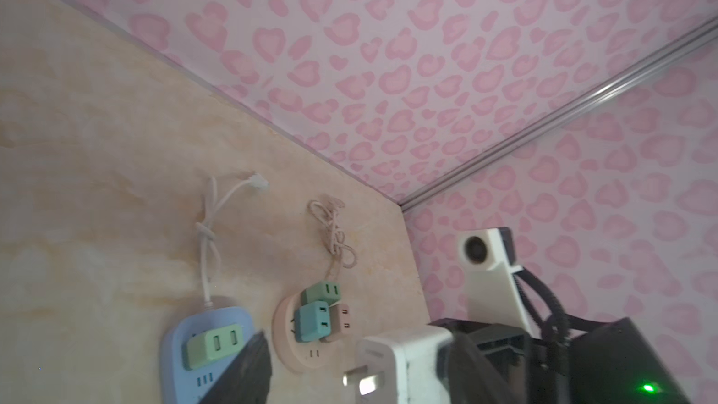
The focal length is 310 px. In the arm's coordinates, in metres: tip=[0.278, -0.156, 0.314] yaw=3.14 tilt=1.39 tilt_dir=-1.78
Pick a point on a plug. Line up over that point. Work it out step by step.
Plug: at (217, 343)
Going straight down, the gripper lands: below the image
Gap right in the image ≈ 0.069 m
Gap up in the image ≈ 0.084 m
Image right, in the arm's axes = (cos(yaw), sin(yaw)) = (cos(3.14), sin(3.14)) = (-1.000, 0.002)
Image up, in the arm's axes = (-sin(yaw), cos(yaw)) = (-0.002, -1.000)
Move = gap right × image right + gap up × image up = 0.069 × (-1.000, 0.002) + 0.084 × (-0.002, -1.000) = (-0.069, -0.084) m
Target = tip + move = (0.278, -0.156) + (-0.069, -0.084) = (0.209, -0.240) m
Distance to move = √((-0.069)² + (-0.084)²) = 0.109 m
Lined up before moving (within 0.02 m)? 0.109 ≥ 0.02, so no
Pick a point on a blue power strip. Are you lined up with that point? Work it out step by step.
Blue power strip: at (187, 385)
Going straight down, the gripper lands: below the image
Gap right in the image ≈ 0.071 m
Gap up in the image ≈ 0.059 m
Image right, in the arm's axes = (cos(yaw), sin(yaw)) = (cos(3.14), sin(3.14)) = (-1.000, 0.002)
Image up, in the arm's axes = (-sin(yaw), cos(yaw)) = (-0.002, -1.000)
Move = gap right × image right + gap up × image up = 0.071 × (-1.000, 0.002) + 0.059 × (-0.002, -1.000) = (-0.071, -0.059) m
Target = tip + move = (0.278, -0.156) + (-0.071, -0.059) = (0.207, -0.215) m
Distance to move = √((-0.071)² + (-0.059)²) = 0.092 m
Lined up (within 0.02 m)? 0.092 ≥ 0.02, so no
